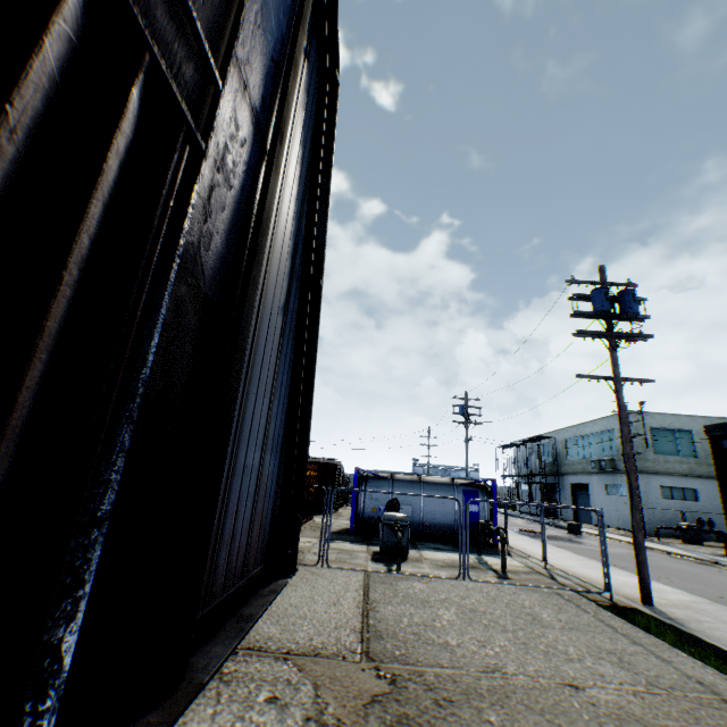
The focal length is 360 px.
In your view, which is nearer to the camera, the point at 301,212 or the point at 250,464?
the point at 250,464

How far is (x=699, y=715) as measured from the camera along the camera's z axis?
11.7 feet

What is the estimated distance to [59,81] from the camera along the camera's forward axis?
69.6 inches

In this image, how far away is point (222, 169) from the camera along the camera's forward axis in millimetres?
3732

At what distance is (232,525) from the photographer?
15.7 feet

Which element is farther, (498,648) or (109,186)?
(498,648)

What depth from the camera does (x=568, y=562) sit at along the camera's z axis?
14.2 m

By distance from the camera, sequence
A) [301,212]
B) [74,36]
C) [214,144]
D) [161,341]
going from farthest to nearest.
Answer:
[301,212], [214,144], [161,341], [74,36]

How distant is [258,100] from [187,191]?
2647 millimetres

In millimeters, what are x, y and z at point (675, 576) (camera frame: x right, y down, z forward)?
(12324, 8418, 14367)

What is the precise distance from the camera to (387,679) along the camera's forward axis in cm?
373

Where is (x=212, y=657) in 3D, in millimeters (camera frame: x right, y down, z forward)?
(-1575, 3072, 3803)

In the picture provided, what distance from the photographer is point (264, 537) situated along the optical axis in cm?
634

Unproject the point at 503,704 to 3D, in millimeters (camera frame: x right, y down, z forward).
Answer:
(1336, 3252, 3463)

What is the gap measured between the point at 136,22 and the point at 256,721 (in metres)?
4.99

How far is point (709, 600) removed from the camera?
36.2 ft

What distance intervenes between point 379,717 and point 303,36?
890 centimetres

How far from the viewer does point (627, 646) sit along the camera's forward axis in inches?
201

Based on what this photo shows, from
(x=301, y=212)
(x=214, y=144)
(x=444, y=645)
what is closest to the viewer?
(x=214, y=144)

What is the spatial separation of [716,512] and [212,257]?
1628 inches

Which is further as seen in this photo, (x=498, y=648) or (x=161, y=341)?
(x=498, y=648)

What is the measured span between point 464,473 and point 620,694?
6356cm

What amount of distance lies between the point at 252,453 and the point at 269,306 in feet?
7.47
